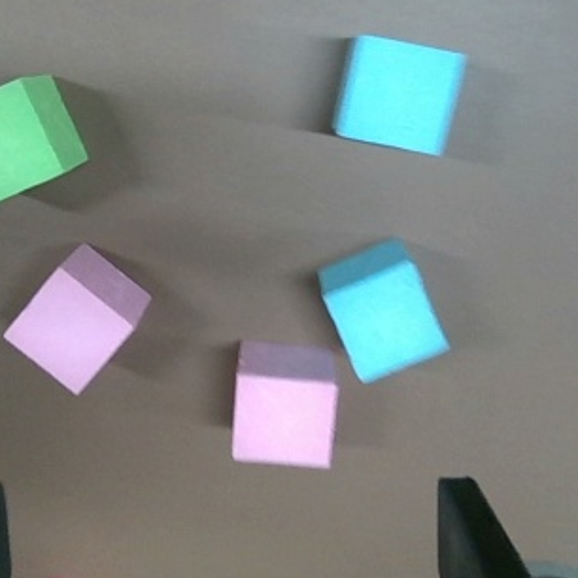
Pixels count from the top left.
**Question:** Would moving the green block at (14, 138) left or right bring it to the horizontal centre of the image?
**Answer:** right

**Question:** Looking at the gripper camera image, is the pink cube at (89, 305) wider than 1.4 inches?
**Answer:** yes

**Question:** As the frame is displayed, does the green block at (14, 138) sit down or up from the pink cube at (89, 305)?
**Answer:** up

